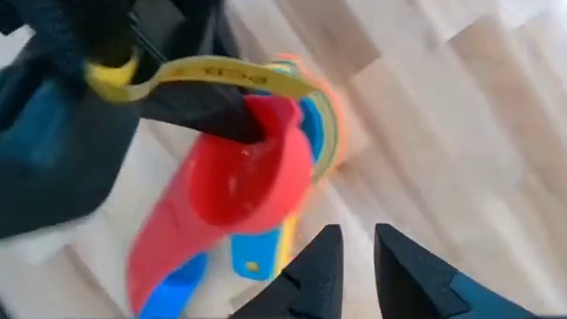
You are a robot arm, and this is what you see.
**What's the 3D distance the surface at [53, 204] to the surface at [526, 258]?**
12.3 in.

**Please report the distance between the lens and the surface at [517, 133].**
10.6 in.

**How far is the surface at [317, 56] from the surface at [517, 133]?**
6.4 in.

**I want to know how far the surface at [39, 275] is from the camera.**
14.3 in.

**how far is the surface at [501, 15] from the surface at [39, 275] in real life**
17.4 in.

